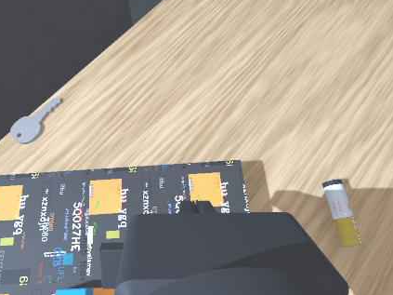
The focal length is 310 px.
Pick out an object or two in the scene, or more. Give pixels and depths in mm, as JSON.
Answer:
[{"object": "book", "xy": [34, 254], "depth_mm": 205}, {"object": "key", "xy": [32, 124], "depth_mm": 267}, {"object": "battery", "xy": [342, 213], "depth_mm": 245}]

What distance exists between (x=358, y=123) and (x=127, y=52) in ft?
0.75

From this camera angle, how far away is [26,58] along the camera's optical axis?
67.0cm

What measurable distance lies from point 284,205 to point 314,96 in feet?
0.37

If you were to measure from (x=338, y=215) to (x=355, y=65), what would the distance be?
15.9 cm

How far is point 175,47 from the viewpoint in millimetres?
316

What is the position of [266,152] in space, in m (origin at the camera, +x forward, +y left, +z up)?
(0.276, -0.060, -0.004)

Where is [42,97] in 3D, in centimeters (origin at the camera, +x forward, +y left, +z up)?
(78.7, 41.1, 13.4)

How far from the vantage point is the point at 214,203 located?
0.753 feet

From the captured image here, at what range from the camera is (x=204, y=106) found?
290 mm

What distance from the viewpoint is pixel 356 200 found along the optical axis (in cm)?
26.4

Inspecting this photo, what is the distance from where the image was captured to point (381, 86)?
1.022ft

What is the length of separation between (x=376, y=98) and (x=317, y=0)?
0.423ft

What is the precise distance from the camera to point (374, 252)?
0.816 feet

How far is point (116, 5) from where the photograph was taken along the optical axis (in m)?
0.82
